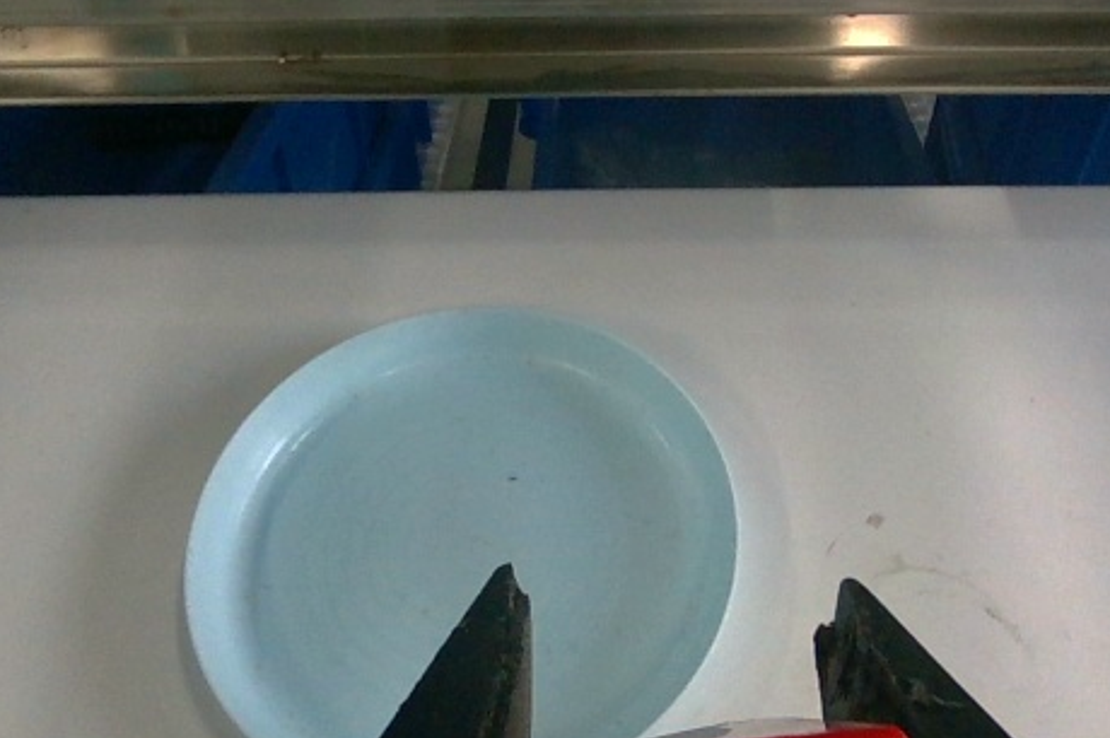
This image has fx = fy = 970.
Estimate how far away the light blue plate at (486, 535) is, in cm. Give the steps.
True size ≈ 18.3 cm
Opposite edges: (185, 579), (732, 501)
Apparent size = √((732 - 185)² + (579 - 501)²) = 553 px
Depth = focal length · true size / apparent size = 970 · 18.3 / 553 = 32.1 cm
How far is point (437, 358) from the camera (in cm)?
38.1
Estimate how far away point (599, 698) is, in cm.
30.3
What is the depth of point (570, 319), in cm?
37.8
